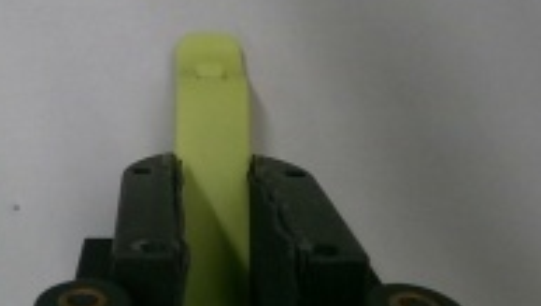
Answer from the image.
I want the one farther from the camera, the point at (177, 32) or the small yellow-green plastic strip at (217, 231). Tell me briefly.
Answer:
The point at (177, 32), it's more distant.
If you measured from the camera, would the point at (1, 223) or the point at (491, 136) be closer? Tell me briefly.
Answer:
The point at (1, 223) is closer to the camera.
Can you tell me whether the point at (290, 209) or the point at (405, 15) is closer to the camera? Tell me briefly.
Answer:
The point at (290, 209), by the look of it.
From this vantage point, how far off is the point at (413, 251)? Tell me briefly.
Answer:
About 4.8in.
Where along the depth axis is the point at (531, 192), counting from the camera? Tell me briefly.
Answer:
About 5.1in from the camera.
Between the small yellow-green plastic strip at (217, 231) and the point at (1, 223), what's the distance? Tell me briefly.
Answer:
About 1.9in apart.
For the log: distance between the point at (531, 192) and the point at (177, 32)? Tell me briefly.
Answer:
Straight line: 3.0in.
